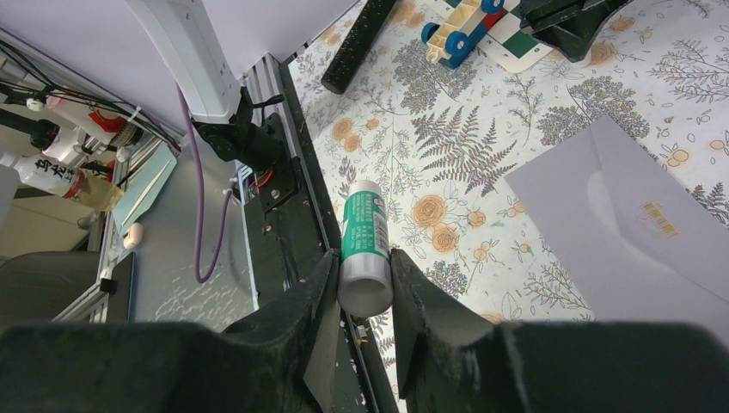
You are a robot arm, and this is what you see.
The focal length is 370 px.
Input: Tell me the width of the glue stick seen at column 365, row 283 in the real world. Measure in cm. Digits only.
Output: 1.7
